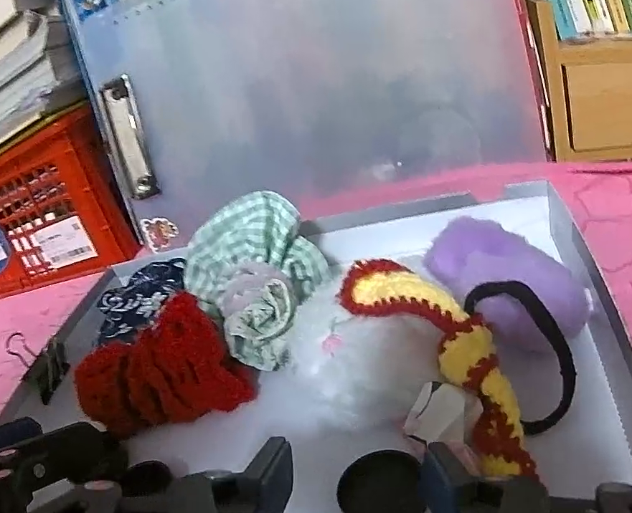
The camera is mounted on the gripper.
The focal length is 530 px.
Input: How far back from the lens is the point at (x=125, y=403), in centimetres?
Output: 23.5 cm
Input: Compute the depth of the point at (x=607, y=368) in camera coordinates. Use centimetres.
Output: 18.8 cm
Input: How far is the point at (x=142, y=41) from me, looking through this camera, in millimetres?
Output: 376 mm
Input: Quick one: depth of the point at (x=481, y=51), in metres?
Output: 0.346 m
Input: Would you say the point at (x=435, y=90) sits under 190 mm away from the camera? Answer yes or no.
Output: no
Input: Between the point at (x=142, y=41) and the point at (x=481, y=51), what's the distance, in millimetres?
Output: 250 mm
